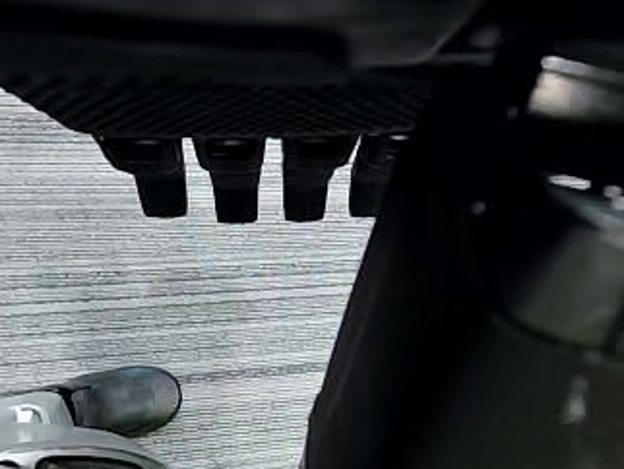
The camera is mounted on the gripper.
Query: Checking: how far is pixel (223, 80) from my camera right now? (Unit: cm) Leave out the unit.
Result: 6.8
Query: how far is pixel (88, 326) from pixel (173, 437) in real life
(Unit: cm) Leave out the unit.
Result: 13.7
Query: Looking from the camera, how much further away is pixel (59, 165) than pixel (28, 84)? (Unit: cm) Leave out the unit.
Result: 52.4
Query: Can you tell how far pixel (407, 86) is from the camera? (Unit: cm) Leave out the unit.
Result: 6.7
